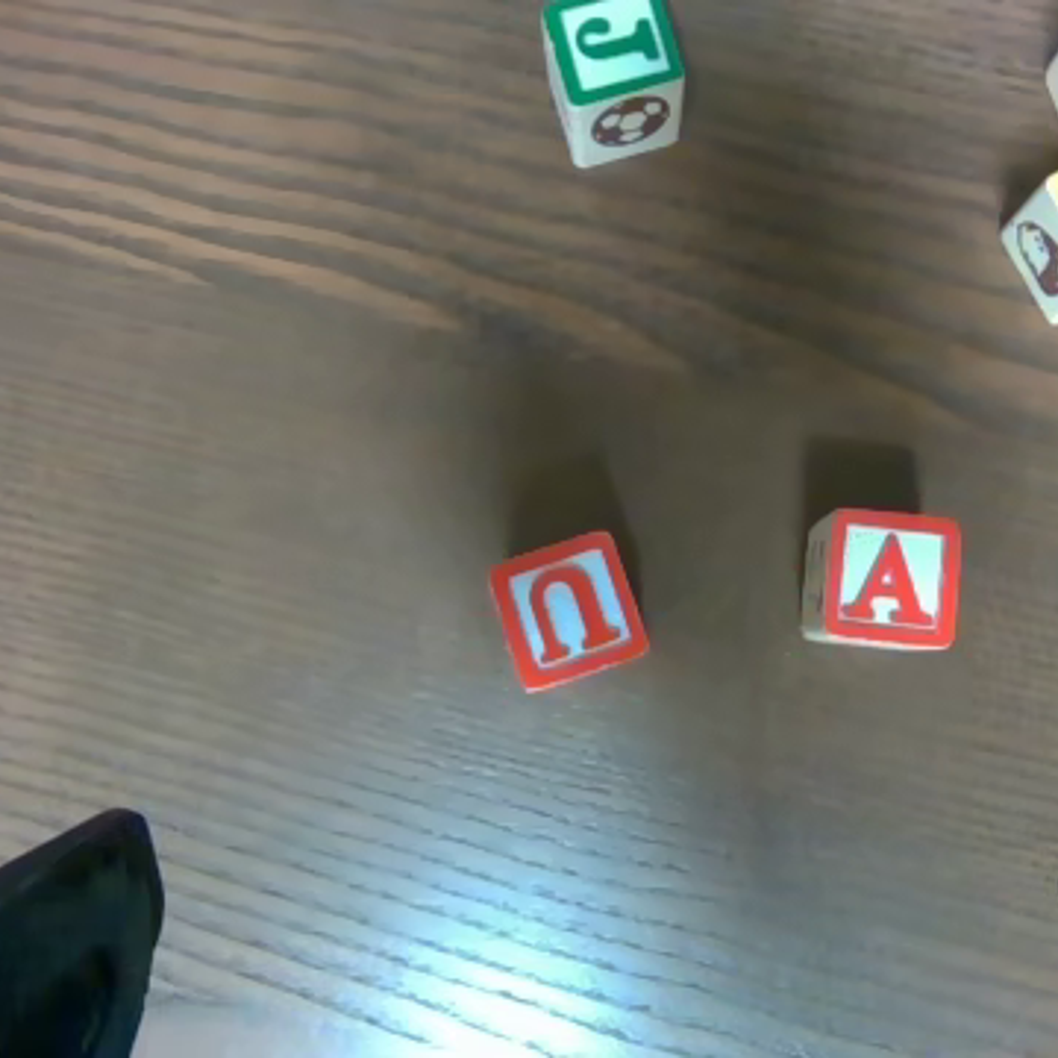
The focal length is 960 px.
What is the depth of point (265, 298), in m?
0.26
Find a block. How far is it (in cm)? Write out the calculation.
Location: (559, 586)
Opposite edges: (546, 550), (587, 673)
Size in pixels = √((587 − 546)² + (673 − 550)²) = 130 px
True size ≈ 2.9 cm
Depth = focal length × true size ÷ size in pixels = 960 × 2.9 ÷ 130 = 21.4 cm
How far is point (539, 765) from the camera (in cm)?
24.3
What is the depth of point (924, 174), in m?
0.26
